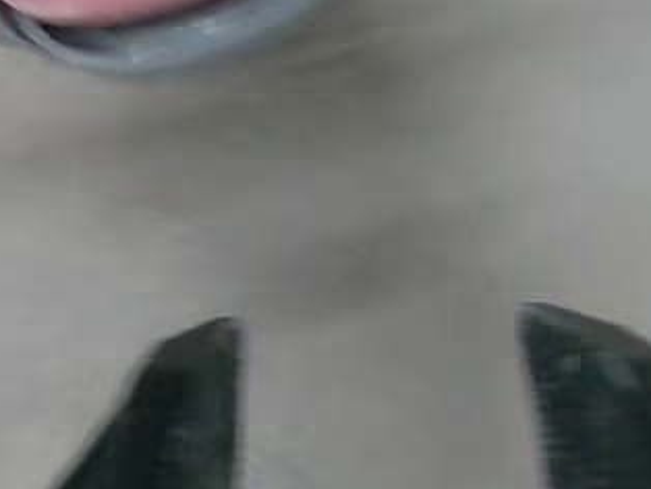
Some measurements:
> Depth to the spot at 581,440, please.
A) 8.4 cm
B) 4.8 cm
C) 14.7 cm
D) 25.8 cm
A)
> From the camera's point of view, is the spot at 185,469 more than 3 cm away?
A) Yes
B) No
A)
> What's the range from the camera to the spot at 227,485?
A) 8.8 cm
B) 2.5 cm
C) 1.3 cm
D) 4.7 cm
A)
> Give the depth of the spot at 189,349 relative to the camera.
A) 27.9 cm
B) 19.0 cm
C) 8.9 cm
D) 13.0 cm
C)
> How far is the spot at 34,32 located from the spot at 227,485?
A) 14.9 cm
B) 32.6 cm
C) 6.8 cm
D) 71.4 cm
C)
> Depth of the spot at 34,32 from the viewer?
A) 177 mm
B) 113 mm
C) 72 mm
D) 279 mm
B)
